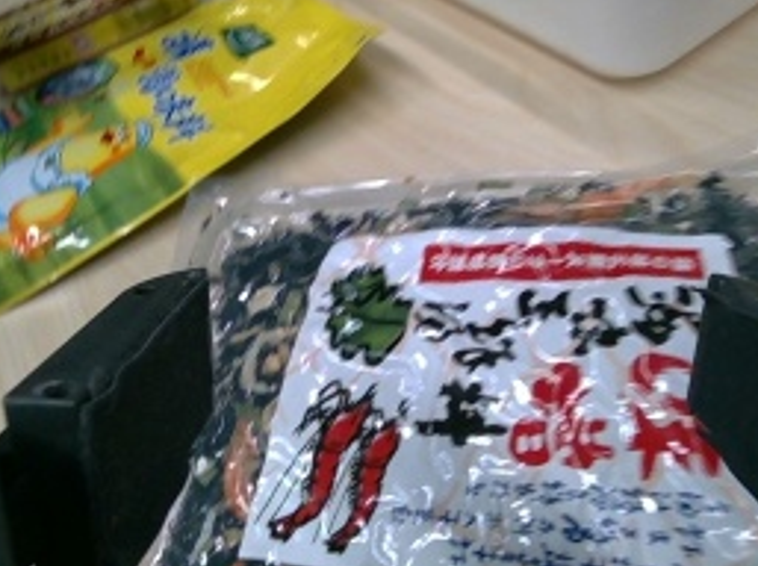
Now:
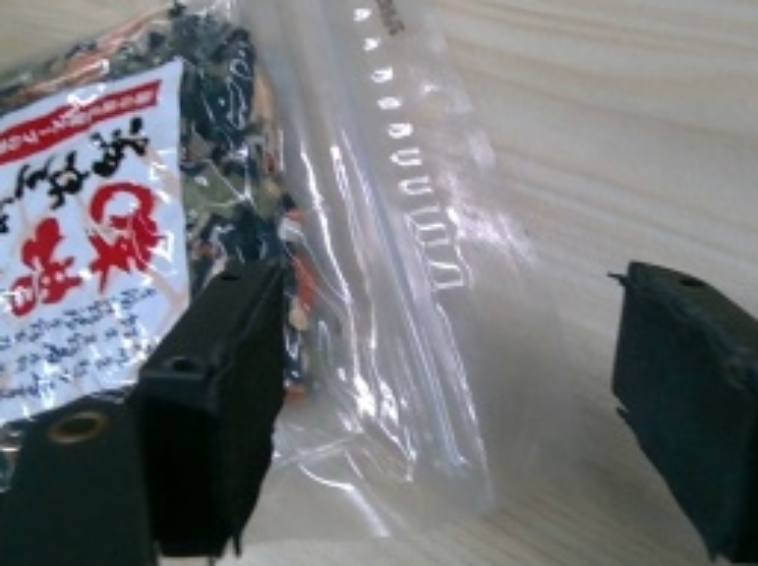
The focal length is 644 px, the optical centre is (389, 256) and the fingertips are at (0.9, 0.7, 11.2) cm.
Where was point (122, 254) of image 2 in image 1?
[678, 445]
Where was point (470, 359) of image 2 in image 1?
out of view
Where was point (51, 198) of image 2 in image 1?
[572, 342]
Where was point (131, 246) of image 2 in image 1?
[693, 439]
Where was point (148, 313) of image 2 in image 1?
[720, 534]
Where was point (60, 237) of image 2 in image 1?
[584, 390]
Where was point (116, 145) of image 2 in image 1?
[662, 311]
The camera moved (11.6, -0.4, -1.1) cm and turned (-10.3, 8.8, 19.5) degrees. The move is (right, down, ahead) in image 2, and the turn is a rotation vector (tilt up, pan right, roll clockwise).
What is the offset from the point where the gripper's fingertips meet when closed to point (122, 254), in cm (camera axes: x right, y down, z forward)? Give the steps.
Same point in image 1: (678, 445)
Lens distortion: small
With the camera's turn undone = (678, 445) rotated by (10.3, -8.8, -19.5) degrees = (586, 237)
Disparity in x = 586 - 122 = 464 px
Pixels from centre = 586 - 389 = 197 px
Depth = (focal length * move right - pixels from centre * move ahead) / disparity = (644 * 11.6 - 197 * (-1.1)) / 464 = (7470.4 - (-216.7)) / 464 = 7687.1 / 464 = 16.6 cm
Right of the camera = (x - centre x) * depth / focal length = (122 - 389) * 16.6 / 644 = -6.9 cm
Down from the camera = (y - centre y) * depth / focal length = (254 - 256) * 16.6 / 644 = -0.1 cm
Offset = (right, down, depth) - fingertips = (-6.9, -0.1, 16.6) - (0.9, 0.7, 11.2) = (-7.8, -0.8, 5.4) cm
Would the fingertips close on that exact spot? no
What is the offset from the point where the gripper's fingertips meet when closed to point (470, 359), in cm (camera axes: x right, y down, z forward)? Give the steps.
Same point in image 1: out of view, so can't triangulate
Estimated depth ~ 14.4 cm
Right of the camera = (x - centre x) * depth / focal length = (470 - 389) * 14.4 / 644 = 1.8 cm
Down from the camera = (y - centre y) * depth / focal length = (359 - 256) * 14.4 / 644 = 2.3 cm
Offset = (right, down, depth) - fingertips = (1.8, 2.3, 14.4) - (0.9, 0.7, 11.2) = (0.9, 1.6, 3.2) cm
Would the fingertips close on that exact spot? no
